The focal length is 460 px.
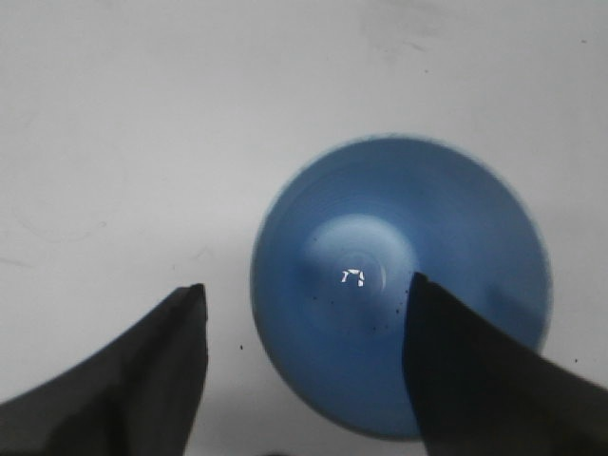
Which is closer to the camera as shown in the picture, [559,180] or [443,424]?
[443,424]

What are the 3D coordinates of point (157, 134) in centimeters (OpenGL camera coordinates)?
(-6.5, 3.2, -20.5)

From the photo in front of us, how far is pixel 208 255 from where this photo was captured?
198 mm

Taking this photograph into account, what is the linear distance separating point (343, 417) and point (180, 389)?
38mm

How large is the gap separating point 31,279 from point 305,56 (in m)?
0.15

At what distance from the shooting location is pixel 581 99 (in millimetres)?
213

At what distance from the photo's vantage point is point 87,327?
0.628 ft

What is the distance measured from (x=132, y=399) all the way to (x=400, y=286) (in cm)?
13.8

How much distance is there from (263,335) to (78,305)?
0.385ft

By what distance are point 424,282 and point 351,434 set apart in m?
0.10

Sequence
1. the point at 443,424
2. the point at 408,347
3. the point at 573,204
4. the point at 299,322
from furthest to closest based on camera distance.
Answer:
the point at 573,204 > the point at 299,322 > the point at 408,347 > the point at 443,424

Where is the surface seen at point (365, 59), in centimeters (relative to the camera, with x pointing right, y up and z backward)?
(2.8, 6.7, -21.3)

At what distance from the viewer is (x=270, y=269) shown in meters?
0.15

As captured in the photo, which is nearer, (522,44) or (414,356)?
(414,356)

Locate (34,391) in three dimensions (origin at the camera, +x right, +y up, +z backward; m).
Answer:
(-0.041, -0.028, -0.070)

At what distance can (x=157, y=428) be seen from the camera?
87 millimetres

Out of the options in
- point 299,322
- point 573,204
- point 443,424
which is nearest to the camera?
point 443,424

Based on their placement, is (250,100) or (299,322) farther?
(250,100)

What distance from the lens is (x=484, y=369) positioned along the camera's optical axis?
0.08m

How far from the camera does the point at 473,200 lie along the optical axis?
0.449 feet

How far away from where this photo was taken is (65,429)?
0.202 ft

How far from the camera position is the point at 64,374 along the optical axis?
7.5cm

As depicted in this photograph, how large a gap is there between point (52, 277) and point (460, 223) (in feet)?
0.53
